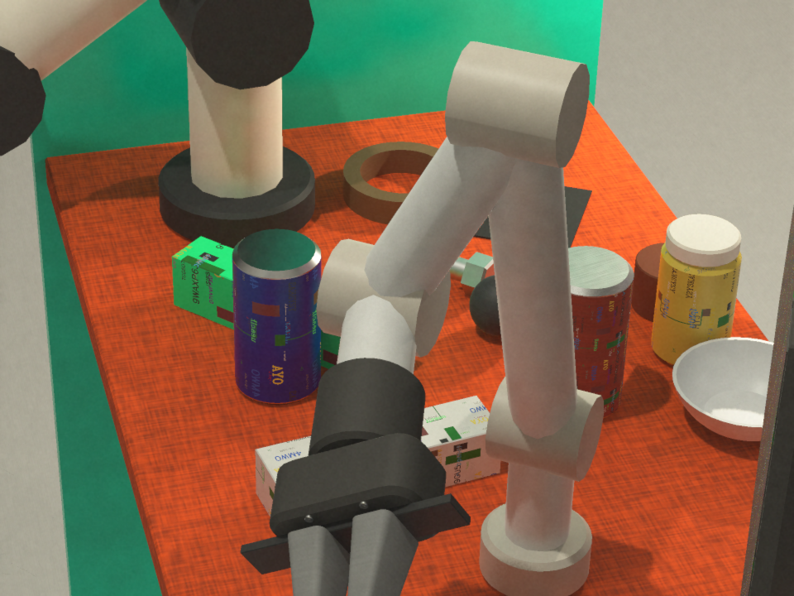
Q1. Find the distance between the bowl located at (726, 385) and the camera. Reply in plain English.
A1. Measured from the camera, the bowl located at (726, 385) is 1.60 m away.

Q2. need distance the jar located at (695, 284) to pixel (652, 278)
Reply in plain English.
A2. The distance from the jar located at (695, 284) to pixel (652, 278) is 0.09 m.

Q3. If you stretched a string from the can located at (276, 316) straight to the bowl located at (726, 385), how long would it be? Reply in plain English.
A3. Straight-line distance, the can located at (276, 316) to the bowl located at (726, 385): 0.36 m.

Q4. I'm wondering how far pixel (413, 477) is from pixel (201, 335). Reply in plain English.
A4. Straight-line distance, pixel (201, 335) to pixel (413, 477): 0.58 m.

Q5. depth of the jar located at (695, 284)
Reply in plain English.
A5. The z-distance from the camera to the jar located at (695, 284) is 1.58 m.

